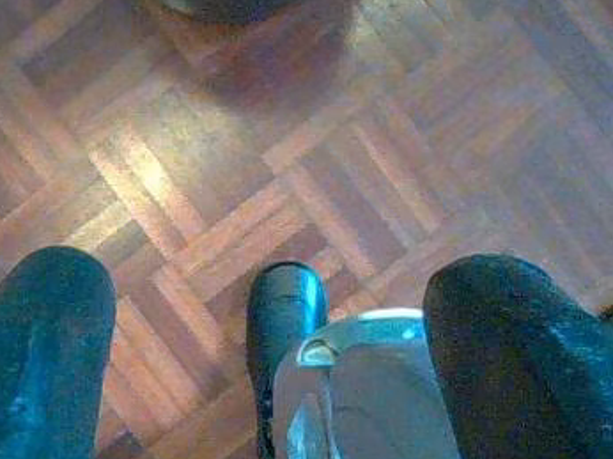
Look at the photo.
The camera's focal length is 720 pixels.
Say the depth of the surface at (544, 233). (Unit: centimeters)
The surface at (544, 233) sits about 65.6 centimeters away.

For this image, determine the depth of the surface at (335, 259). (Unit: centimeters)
That's 64.7 centimeters.

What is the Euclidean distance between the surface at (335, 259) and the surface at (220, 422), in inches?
My estimate is 7.1 inches.

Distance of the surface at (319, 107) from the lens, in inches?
25.5 inches, roughly.

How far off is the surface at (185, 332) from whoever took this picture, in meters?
Maybe 0.637 meters.

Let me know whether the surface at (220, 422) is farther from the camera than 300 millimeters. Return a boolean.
true

